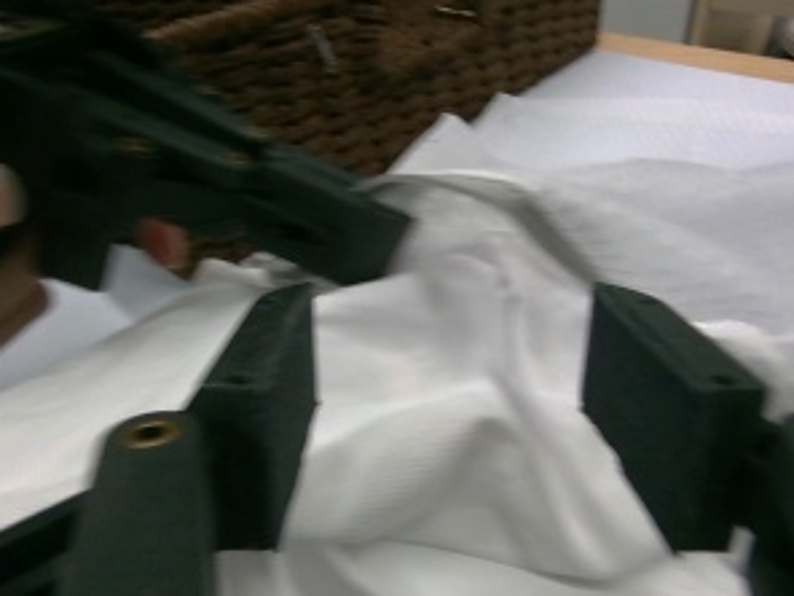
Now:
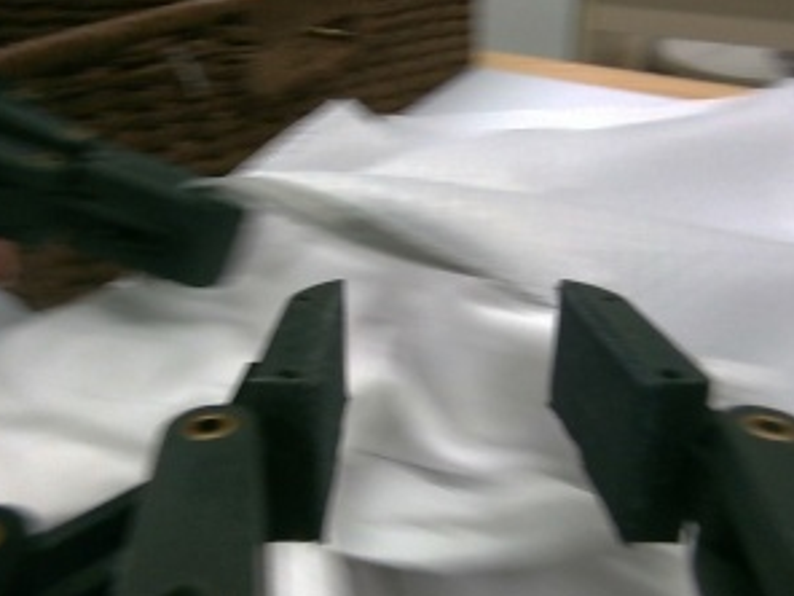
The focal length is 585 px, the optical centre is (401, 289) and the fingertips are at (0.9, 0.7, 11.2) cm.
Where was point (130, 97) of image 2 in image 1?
[270, 73]
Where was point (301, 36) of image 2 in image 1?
[429, 16]
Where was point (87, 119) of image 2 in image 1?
[233, 93]
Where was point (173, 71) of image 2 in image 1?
[310, 48]
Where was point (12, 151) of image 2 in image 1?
[206, 150]
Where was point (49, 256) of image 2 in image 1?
[205, 240]
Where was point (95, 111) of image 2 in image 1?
[240, 85]
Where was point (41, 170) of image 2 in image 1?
[230, 169]
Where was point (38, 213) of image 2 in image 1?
[220, 208]
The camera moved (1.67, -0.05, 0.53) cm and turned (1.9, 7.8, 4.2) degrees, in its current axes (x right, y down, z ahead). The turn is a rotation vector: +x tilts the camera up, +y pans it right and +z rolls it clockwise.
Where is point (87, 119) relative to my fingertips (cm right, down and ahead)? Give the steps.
Match in image 1: (233, 93)
Lens distortion: small
With the camera's turn undone = (233, 93) rotated by (-1.9, -7.8, -4.2) degrees = (131, 121)
Parallax in x = 131 − 87 = 44 px
Pixels from centre = 131 − 401 = -270 px
Depth = (focal length × move right − pixels from centre × move ahead) ÷ parallax = (585 × 1.67 − (-270) × 0.53) ÷ 44 = (976.95 − (-143.1)) ÷ 44 = 1120.05 ÷ 44 = 25.5 cm
Right of the camera = (x − centre x) × depth ÷ focal length = (87 − 401) × 25.5 ÷ 585 = -13.7 cm
Down from the camera = (y − centre y) × depth ÷ focal length = (119 − 289) × 25.5 ÷ 585 = -7.4 cm
Offset = (right, down, depth) − fingertips = (-13.7, -7.4, 25.5) − (0.9, 0.7, 11.2) = (-14.6, -8.1, 14.3) cm
Would the fingertips close on that exact spot? no
